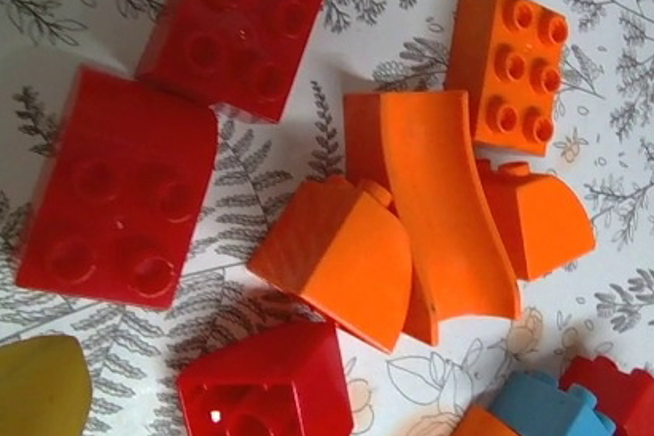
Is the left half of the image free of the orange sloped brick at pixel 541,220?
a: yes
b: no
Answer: a
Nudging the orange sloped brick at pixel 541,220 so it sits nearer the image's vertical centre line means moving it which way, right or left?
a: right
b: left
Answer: b
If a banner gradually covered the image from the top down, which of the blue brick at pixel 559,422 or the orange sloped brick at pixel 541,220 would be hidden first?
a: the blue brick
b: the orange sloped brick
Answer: b
